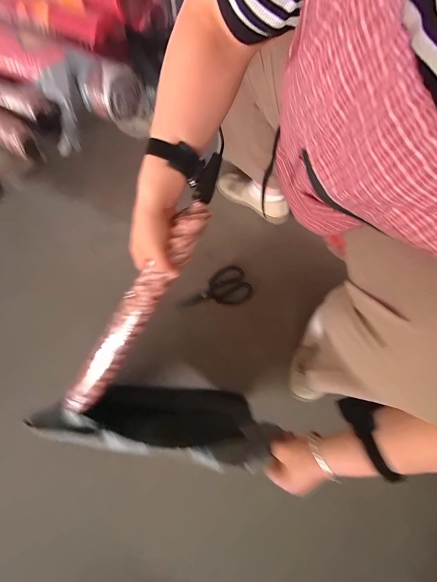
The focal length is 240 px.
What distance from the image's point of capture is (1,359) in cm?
79.0

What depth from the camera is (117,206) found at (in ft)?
2.841

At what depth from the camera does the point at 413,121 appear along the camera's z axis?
12.7 centimetres

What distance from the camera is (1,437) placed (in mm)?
726

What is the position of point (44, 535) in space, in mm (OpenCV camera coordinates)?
(-436, 611, 611)

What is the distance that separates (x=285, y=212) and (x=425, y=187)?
61.7cm

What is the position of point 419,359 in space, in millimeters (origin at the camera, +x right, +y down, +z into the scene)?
(220, 75, 268)

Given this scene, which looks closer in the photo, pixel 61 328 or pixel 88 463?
pixel 88 463

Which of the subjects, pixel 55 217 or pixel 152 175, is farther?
pixel 55 217

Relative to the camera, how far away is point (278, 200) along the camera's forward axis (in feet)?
2.283

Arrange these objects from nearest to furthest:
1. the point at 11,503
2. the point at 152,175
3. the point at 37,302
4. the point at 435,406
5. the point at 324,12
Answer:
1. the point at 324,12
2. the point at 435,406
3. the point at 152,175
4. the point at 11,503
5. the point at 37,302

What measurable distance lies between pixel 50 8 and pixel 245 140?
538mm

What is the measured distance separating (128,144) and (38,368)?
2.598ft

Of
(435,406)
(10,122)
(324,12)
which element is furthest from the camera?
(10,122)

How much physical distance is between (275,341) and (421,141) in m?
0.546

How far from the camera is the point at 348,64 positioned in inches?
6.09

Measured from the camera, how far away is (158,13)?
23.20 inches

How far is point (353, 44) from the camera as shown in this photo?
0.148 meters

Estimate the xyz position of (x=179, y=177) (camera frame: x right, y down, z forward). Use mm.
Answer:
(-55, -157, 339)

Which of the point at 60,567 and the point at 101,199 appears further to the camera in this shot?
the point at 101,199

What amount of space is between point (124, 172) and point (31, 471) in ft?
3.131

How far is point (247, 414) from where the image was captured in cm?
51.4
